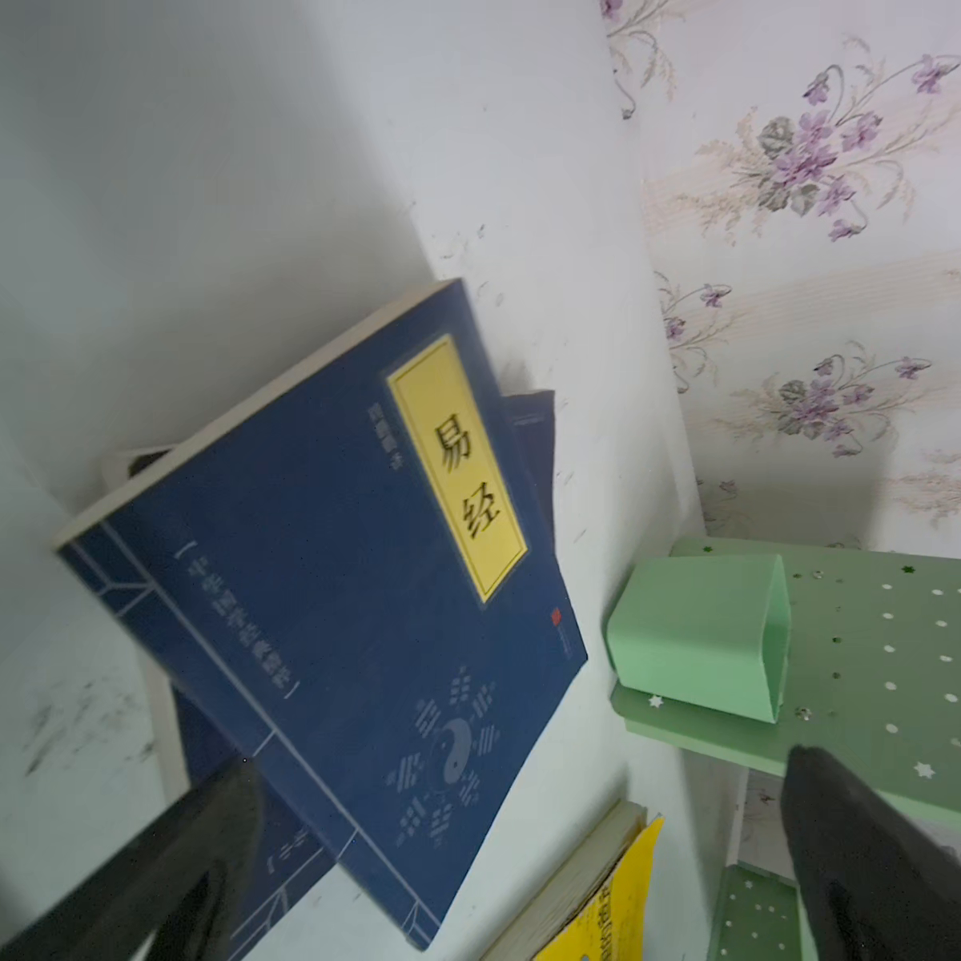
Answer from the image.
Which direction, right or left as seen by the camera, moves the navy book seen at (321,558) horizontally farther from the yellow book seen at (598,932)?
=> Left
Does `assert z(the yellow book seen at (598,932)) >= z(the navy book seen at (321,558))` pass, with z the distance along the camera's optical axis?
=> Yes
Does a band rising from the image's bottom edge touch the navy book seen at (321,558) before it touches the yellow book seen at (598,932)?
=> No
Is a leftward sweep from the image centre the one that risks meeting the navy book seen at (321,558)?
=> Yes
